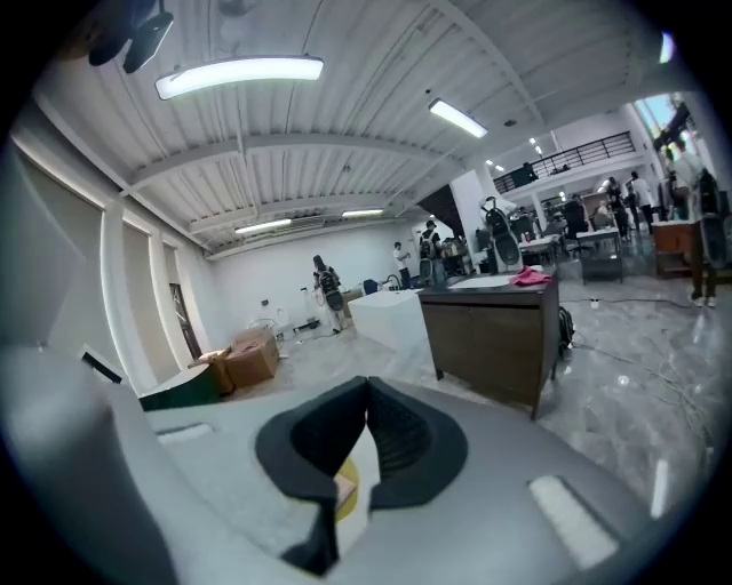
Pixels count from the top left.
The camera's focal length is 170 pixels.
- distance camera to point (324, 226): 15.0 ft
- greater camera distance (point (394, 353), point (386, 254)): point (386, 254)
- far object point (396, 350) vs point (448, 350): point (396, 350)
- est. distance point (448, 350) to point (394, 353): 3.3 ft
- camera-nearest of point (403, 331) and point (211, 288): point (403, 331)
